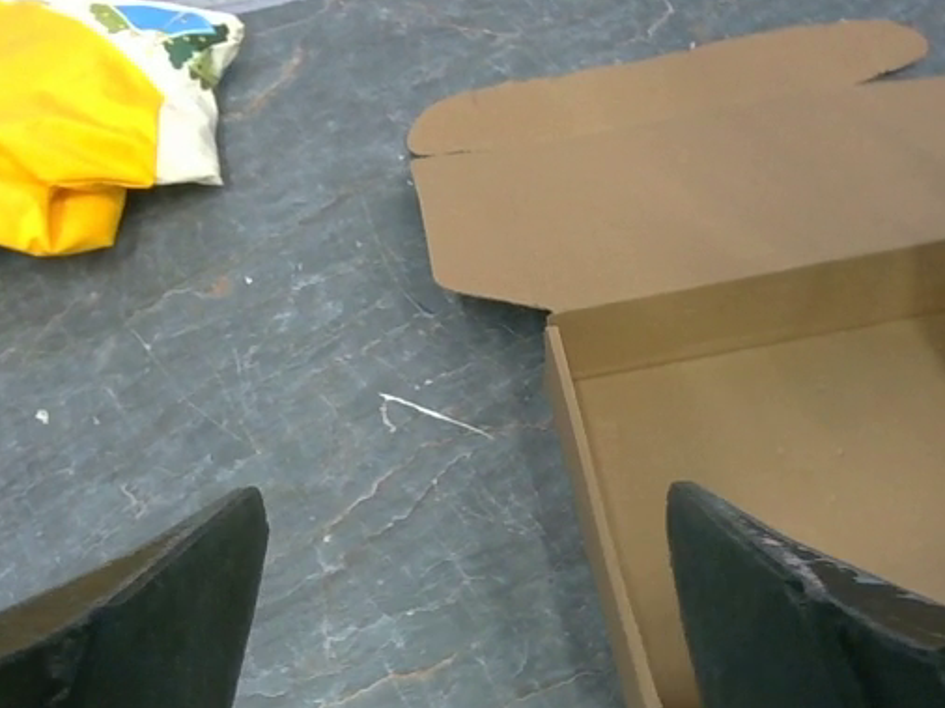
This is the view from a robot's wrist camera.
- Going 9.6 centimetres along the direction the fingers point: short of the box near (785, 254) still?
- Yes
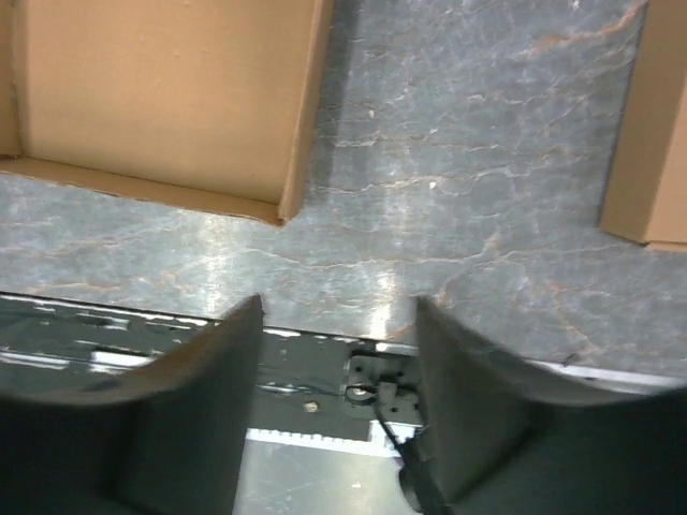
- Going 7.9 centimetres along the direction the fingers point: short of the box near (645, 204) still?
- Yes
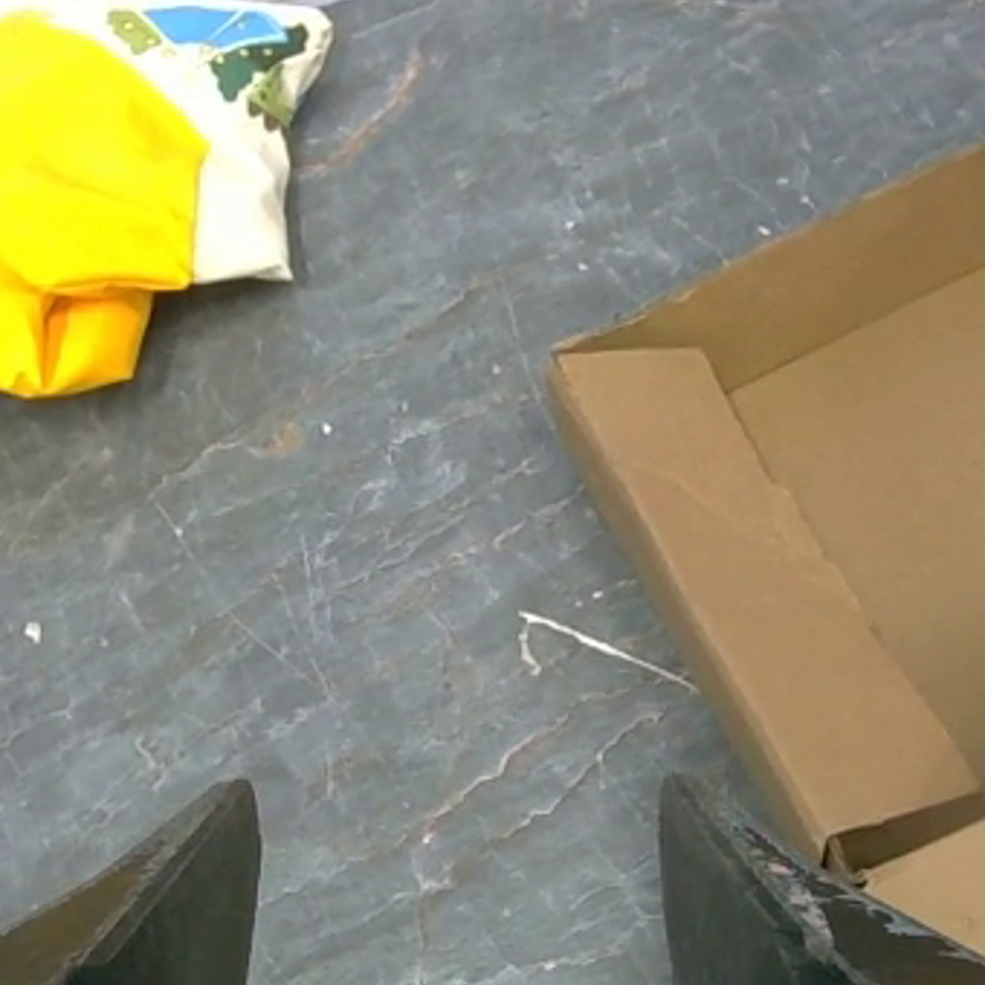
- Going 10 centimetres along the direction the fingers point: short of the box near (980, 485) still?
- Yes
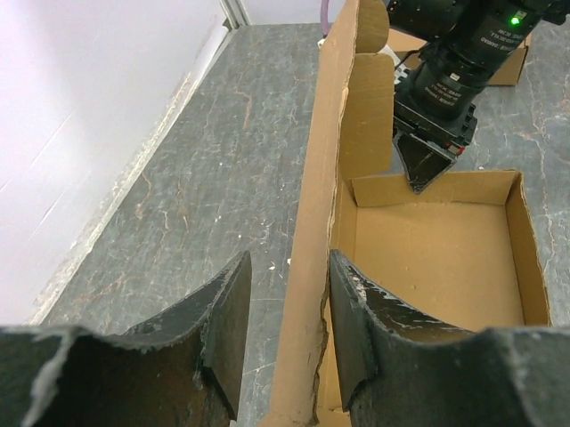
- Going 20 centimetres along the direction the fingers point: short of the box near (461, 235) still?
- No
